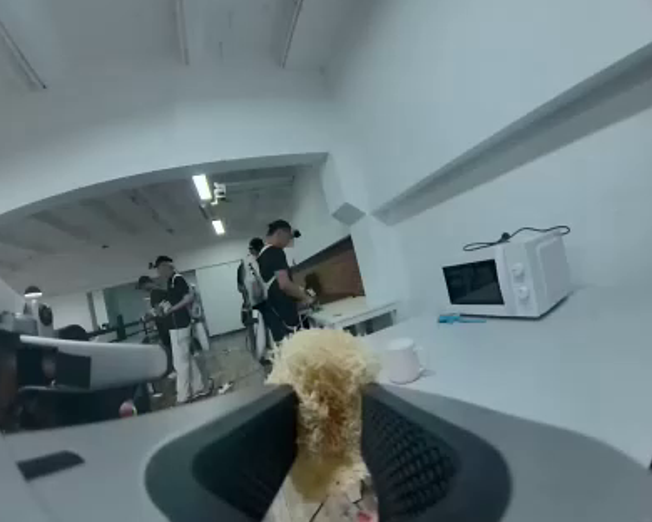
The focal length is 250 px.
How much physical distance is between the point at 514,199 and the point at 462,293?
57.8cm

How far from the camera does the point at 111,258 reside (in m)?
4.582

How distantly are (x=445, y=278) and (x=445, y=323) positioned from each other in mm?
184

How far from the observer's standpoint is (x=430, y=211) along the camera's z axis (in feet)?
5.188

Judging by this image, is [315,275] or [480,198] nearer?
[480,198]

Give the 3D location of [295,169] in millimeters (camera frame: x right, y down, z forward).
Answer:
(-484, -1425, 3789)

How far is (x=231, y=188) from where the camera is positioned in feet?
12.390

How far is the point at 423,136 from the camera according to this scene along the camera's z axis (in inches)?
51.78

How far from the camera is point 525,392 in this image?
0.359 meters

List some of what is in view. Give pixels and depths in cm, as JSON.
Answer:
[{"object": "scrubber", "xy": [321, 367], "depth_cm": 10.0}]

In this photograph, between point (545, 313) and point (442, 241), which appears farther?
point (442, 241)

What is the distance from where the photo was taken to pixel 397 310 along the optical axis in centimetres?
180.1

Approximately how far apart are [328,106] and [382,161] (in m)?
0.961

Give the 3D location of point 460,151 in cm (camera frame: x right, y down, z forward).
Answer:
(67.4, -54.9, 111.6)

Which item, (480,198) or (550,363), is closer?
(550,363)

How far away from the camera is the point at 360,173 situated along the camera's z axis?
6.721 ft

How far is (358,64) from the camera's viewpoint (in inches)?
65.88

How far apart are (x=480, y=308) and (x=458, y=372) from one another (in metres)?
0.400
